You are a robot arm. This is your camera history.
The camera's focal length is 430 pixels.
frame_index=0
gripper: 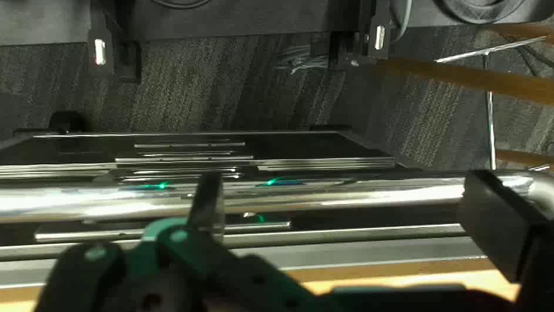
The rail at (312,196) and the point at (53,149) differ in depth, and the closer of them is the rail at (312,196).
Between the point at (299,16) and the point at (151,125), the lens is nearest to the point at (299,16).
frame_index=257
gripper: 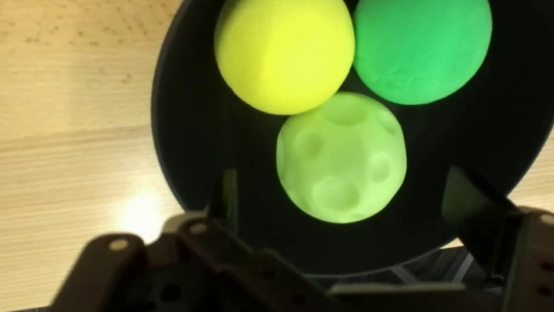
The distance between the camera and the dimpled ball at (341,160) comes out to 19 centimeters.
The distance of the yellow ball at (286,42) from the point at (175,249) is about 10 centimeters.
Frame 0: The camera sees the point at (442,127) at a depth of 130 centimeters.
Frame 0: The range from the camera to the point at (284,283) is 9 centimeters.
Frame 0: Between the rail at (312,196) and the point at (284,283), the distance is 30 centimeters.
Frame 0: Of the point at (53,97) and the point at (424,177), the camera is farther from the point at (53,97).
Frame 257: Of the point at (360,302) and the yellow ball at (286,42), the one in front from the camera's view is the point at (360,302).
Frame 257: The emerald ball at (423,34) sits 17 centimeters from the camera.
